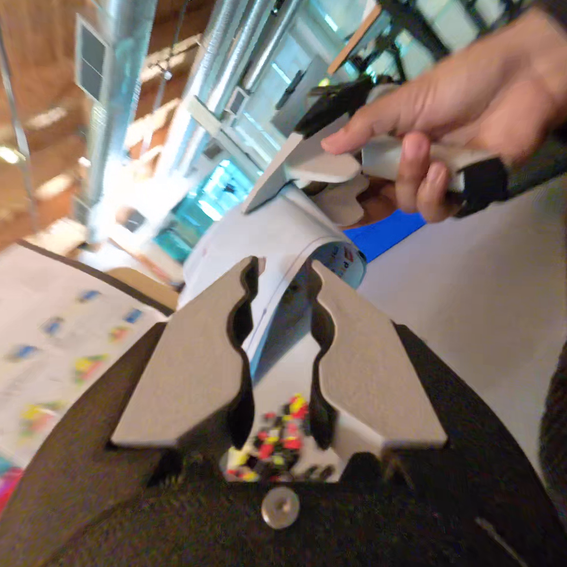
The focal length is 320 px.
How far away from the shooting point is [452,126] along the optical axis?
0.202 metres

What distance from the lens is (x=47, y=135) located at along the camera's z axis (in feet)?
13.530

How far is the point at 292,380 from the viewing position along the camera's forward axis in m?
0.436

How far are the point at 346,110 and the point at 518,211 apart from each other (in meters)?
0.227

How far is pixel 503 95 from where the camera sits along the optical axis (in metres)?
0.192

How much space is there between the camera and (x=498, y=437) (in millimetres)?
63

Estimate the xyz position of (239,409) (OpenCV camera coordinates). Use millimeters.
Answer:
(-10, 28, 70)

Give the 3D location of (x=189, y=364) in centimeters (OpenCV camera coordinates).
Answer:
(-2.4, 2.1, 8.0)

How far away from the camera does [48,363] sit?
1.666 feet

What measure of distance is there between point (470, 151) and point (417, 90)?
0.049 meters

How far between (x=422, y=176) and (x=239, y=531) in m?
0.208

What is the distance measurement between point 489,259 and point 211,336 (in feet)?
1.018

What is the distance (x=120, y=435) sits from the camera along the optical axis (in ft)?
0.210

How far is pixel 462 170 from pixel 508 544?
0.192 meters

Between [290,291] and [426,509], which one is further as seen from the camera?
[290,291]

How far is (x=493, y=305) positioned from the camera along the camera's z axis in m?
0.263

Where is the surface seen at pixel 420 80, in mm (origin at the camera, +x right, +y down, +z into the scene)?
(84, -124, 196)

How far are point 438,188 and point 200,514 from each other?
20.5 cm

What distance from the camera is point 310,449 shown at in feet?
1.011
